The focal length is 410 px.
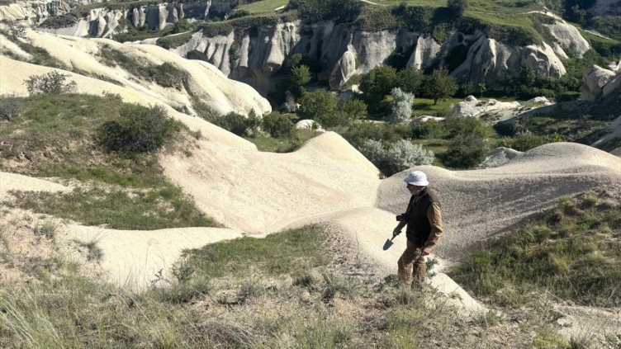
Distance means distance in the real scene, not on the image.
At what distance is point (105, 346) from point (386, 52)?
78553mm

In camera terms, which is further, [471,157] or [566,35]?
[566,35]

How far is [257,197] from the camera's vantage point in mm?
17828

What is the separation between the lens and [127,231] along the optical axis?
11.8m

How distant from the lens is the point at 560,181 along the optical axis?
47.5 ft

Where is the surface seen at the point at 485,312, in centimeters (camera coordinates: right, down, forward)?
(237, 186, 548)

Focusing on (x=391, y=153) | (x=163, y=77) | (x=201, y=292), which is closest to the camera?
(x=201, y=292)

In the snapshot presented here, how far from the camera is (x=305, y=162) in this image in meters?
21.9

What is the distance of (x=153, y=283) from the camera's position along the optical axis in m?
6.38

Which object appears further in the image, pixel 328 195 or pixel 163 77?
pixel 163 77

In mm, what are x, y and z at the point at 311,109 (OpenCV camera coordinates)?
(142, -7458, 46500)

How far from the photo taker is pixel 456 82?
64.8 meters

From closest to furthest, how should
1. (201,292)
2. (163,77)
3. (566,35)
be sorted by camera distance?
1. (201,292)
2. (163,77)
3. (566,35)

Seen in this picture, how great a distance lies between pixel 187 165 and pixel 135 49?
30055 mm

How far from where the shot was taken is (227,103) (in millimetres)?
43906

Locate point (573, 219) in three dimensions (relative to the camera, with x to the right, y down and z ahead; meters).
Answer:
(7.55, 1.30, 11.67)

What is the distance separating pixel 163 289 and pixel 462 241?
34.8ft

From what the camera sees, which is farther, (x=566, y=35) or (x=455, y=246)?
(x=566, y=35)

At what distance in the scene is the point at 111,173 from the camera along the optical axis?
1556 cm

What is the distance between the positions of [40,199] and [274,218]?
26.8 ft

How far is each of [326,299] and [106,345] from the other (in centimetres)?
290

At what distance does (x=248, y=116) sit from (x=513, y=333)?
31188mm

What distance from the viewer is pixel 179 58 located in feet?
144
